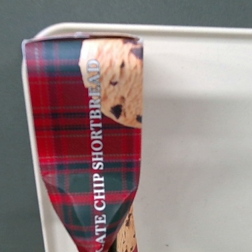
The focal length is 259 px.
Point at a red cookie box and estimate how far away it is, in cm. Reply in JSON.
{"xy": [86, 152], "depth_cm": 9.8}
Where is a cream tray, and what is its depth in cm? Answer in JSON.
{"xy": [230, 165], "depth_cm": 20.9}
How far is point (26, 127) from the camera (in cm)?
19.7
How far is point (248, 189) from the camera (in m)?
0.219
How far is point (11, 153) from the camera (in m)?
0.207
